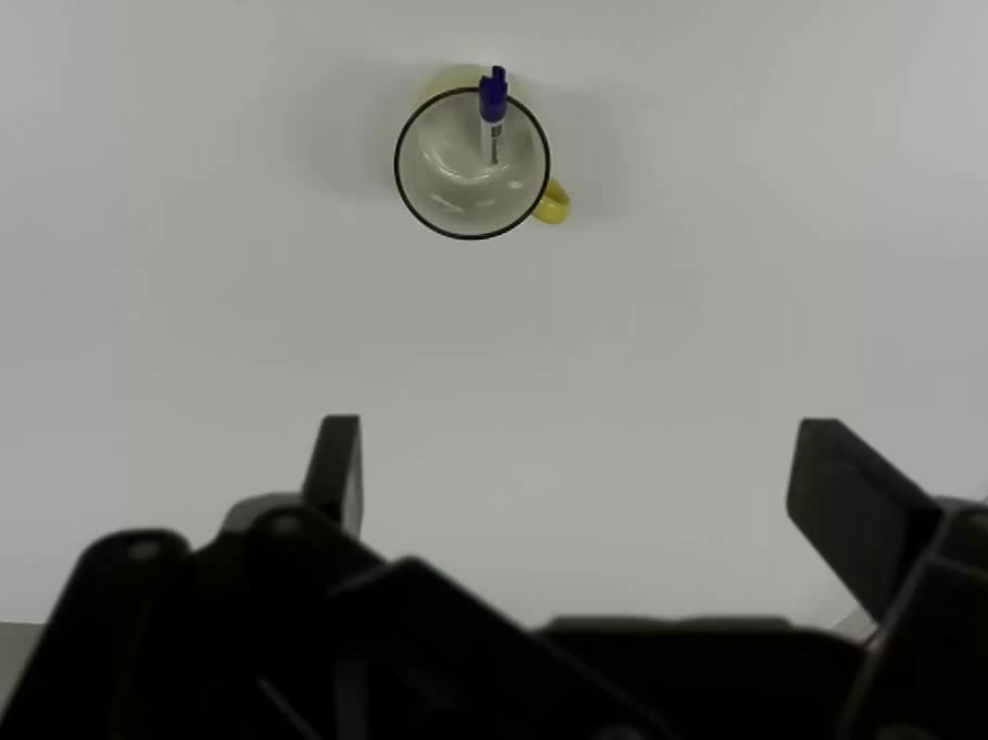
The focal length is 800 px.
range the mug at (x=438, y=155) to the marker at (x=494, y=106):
10.7 cm
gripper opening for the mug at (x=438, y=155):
9.9 cm
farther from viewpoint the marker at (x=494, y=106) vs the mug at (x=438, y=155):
the mug
